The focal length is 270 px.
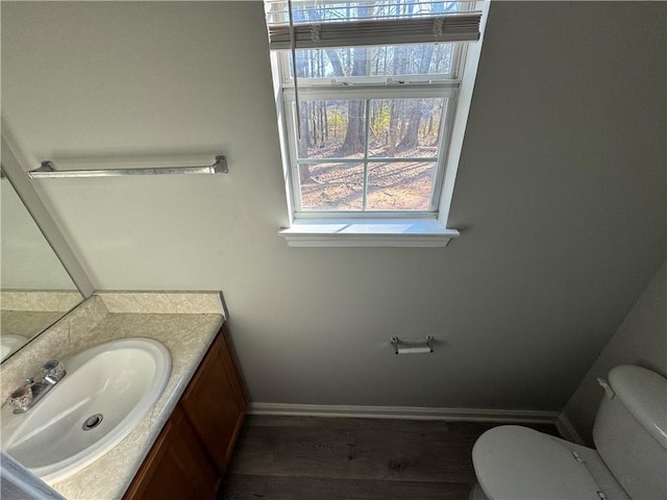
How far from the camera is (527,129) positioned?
32.4 inches

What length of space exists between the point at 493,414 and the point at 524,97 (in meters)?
1.65

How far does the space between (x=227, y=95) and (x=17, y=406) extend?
1181mm

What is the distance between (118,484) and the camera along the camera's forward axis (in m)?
0.68

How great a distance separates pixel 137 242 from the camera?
1.08 m

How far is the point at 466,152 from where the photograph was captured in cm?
87

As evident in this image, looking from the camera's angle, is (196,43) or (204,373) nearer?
(196,43)

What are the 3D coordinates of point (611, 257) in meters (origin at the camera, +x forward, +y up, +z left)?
(1.03, -0.03, -1.05)

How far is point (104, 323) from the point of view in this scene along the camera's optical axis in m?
1.20

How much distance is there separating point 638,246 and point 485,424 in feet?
3.98

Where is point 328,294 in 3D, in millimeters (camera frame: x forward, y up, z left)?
(1182, -192, 20)

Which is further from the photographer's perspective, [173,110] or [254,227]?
[254,227]

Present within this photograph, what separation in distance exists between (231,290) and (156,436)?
1.78 ft

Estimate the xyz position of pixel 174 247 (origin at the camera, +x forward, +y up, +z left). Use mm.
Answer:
(1088, 10, 635)

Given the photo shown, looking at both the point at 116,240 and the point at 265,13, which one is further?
the point at 116,240

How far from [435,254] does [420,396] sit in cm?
94

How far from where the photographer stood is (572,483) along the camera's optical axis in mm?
1014

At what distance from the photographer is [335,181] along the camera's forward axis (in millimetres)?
1083

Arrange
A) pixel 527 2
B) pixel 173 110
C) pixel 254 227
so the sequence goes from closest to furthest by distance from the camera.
pixel 527 2 → pixel 173 110 → pixel 254 227

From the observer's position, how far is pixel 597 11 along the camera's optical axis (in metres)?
0.68

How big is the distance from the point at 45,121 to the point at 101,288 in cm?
68

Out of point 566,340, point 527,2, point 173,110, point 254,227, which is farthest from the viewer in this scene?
point 566,340

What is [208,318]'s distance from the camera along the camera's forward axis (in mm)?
1211
